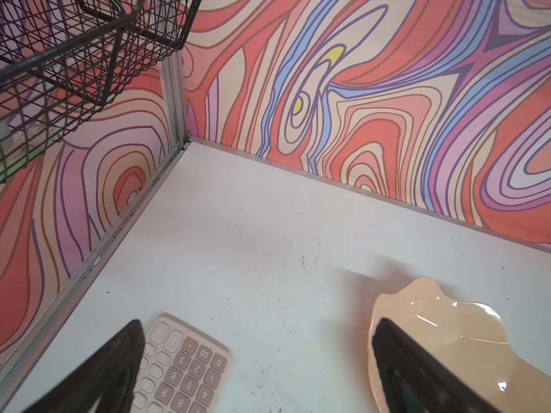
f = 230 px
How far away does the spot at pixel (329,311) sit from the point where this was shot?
Roughly 15.2 inches from the viewpoint.
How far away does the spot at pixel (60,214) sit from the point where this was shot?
Roughly 12.3 inches from the viewpoint.
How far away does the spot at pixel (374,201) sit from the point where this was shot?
Roughly 22.1 inches from the viewpoint.
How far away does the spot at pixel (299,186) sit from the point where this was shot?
Roughly 21.2 inches from the viewpoint.
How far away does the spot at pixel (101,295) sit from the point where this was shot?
Roughly 12.6 inches from the viewpoint.
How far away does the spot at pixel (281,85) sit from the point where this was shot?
Roughly 18.5 inches from the viewpoint.
